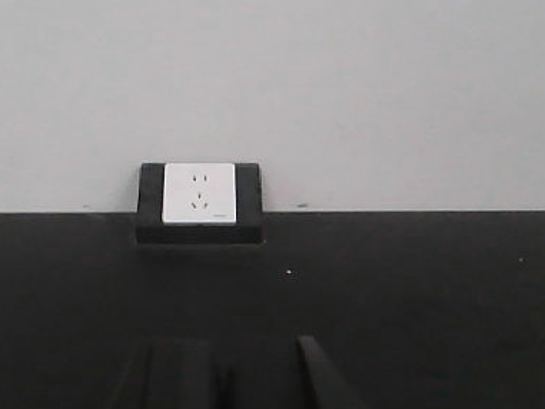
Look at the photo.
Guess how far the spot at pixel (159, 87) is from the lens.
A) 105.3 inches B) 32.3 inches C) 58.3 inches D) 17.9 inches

B

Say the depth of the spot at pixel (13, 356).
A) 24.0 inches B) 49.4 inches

A

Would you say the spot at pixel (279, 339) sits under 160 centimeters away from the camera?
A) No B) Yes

B

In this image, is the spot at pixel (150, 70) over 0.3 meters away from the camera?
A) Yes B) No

A

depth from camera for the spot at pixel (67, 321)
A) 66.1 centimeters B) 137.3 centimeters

A

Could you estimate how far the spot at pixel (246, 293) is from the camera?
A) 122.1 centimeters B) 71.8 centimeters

B

